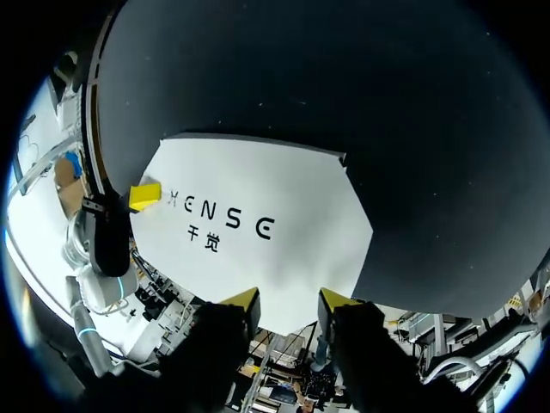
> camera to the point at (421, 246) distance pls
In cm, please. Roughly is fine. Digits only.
16
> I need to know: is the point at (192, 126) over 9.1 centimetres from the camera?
yep
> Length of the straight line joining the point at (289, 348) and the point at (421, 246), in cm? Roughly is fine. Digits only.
262
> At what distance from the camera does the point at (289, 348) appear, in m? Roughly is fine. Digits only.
2.07
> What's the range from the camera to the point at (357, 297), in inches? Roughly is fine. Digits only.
9
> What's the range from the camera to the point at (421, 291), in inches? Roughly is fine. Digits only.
8
